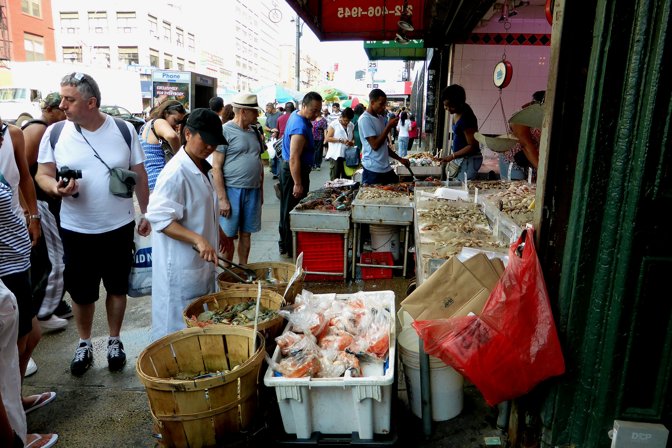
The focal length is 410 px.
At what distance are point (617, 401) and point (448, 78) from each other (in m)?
7.84

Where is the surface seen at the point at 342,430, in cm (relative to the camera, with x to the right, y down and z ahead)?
(3, 114, 228)

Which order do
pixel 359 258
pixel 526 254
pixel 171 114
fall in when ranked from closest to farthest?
pixel 526 254
pixel 171 114
pixel 359 258

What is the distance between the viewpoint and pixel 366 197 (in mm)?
5184

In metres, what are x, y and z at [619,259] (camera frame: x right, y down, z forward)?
(1.21, 0.15, 1.77)

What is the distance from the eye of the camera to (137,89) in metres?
29.0

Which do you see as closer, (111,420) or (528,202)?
(111,420)

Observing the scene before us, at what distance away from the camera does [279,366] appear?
2.21 m

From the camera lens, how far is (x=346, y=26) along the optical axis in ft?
24.1

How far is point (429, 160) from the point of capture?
8961mm

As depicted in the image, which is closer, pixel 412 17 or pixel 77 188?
pixel 77 188

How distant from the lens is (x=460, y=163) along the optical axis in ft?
20.1

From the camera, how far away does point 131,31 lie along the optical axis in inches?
1857

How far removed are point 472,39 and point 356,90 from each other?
211ft

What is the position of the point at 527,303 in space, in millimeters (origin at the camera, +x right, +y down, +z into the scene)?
(896, 374, 1944)

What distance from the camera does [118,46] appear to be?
1844 inches

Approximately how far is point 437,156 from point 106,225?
7.22 metres

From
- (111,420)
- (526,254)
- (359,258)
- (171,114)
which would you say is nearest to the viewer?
(526,254)

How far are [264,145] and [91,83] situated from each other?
230cm

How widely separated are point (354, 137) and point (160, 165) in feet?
22.5

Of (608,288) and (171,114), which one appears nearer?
(608,288)

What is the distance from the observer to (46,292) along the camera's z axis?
12.5 ft

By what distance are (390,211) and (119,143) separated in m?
2.83
